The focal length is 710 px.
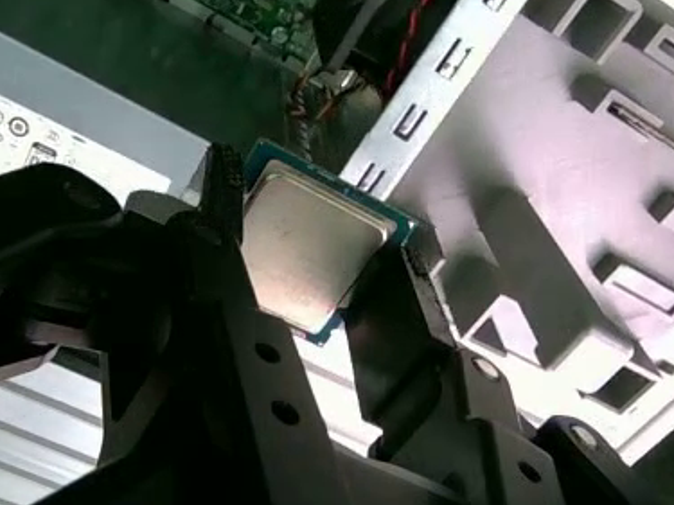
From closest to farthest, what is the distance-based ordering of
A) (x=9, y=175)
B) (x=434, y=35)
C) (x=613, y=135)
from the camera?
(x=9, y=175) → (x=434, y=35) → (x=613, y=135)

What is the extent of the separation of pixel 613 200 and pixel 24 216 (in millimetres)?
393

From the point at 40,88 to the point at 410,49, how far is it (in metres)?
0.117

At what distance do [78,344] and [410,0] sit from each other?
0.512 ft

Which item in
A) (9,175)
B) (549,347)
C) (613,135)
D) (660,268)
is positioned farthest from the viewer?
(660,268)

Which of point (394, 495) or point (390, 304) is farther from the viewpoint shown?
point (390, 304)

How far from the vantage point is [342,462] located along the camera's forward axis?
0.086 metres

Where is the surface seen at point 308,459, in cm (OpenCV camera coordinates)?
(-0.3, 2.2, 7.5)

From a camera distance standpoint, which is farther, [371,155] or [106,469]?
[371,155]

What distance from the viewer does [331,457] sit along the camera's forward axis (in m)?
0.078

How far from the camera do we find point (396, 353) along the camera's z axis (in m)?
0.138

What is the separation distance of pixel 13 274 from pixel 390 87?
0.515 feet

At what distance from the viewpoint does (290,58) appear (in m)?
0.370

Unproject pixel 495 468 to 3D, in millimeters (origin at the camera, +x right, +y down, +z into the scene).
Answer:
(20, 28, 94)

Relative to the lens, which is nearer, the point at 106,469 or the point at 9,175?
the point at 106,469

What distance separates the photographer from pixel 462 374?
118mm

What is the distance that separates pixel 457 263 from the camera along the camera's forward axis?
1.458 ft

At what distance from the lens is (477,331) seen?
0.437 m

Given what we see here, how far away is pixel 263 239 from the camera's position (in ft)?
0.491

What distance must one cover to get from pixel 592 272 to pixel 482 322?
3.32 inches

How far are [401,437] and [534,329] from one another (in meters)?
0.221

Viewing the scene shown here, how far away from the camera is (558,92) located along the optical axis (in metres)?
0.396

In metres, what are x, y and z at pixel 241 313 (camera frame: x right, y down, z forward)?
(-0.013, 0.008, 0.093)
